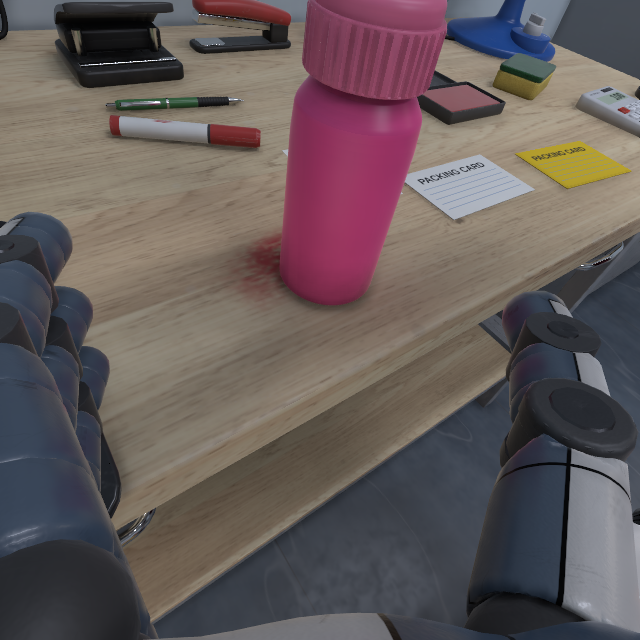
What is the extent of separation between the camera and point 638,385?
4.794 ft

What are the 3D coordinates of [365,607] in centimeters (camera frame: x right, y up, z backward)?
(10.1, -63.5, -91.7)

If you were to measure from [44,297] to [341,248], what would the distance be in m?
0.173

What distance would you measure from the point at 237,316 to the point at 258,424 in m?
0.075

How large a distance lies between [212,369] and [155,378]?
1.20 inches

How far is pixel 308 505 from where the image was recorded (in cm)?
80.5

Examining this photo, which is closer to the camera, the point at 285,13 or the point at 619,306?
the point at 285,13

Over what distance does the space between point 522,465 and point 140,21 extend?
2.012 feet

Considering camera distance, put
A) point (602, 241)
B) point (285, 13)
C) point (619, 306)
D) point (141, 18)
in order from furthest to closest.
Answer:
point (619, 306) > point (285, 13) > point (141, 18) > point (602, 241)

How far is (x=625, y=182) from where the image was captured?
476 mm

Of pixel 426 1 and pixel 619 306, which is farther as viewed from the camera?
pixel 619 306

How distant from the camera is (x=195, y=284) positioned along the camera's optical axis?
278 millimetres

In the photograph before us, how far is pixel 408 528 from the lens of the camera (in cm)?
103.8

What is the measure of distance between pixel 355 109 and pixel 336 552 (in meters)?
1.021

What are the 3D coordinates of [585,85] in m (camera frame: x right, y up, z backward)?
(0.452, 0.399, -0.706)

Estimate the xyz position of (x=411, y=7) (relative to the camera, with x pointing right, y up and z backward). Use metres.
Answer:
(0.036, 0.121, -0.161)

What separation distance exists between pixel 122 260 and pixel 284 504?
0.654 meters

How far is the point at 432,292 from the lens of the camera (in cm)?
30.6

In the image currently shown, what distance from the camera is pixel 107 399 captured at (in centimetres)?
21.6

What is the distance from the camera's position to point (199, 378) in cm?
23.2

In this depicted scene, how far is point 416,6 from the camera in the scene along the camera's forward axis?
16.2cm

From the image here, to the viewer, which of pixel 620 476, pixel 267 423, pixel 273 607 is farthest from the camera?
pixel 273 607

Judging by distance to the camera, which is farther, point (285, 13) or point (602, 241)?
point (285, 13)
